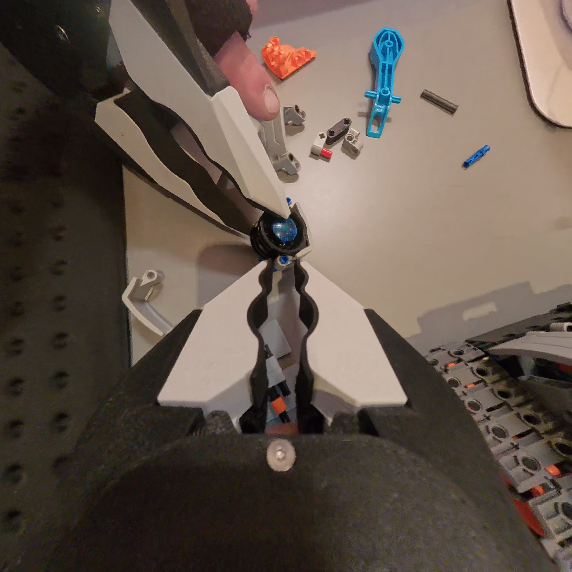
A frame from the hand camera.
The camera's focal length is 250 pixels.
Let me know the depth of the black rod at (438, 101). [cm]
Approximately 20.1cm.
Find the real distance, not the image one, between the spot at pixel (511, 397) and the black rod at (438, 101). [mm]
Approximately 220mm.
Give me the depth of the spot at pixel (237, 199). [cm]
Approximately 18.2cm.
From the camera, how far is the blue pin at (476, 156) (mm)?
Approximately 193mm.
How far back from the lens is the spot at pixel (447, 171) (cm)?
Approximately 19.5cm.
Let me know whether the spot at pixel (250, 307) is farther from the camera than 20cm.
Nope.
